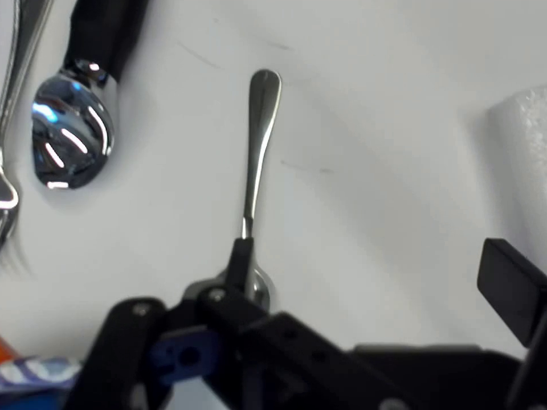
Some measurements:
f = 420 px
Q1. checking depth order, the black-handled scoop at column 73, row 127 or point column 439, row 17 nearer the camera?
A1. The black-handled scoop at column 73, row 127.

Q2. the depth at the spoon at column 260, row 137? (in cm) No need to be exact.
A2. Approx. 26 cm.

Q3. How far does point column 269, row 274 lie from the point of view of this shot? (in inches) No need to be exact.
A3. Approx. 10 in.

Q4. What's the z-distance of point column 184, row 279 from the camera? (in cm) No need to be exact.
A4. Approx. 25 cm.

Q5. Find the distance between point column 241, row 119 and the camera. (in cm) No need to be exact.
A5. Approx. 26 cm.

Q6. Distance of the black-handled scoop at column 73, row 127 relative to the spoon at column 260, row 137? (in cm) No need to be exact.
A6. Approx. 10 cm.

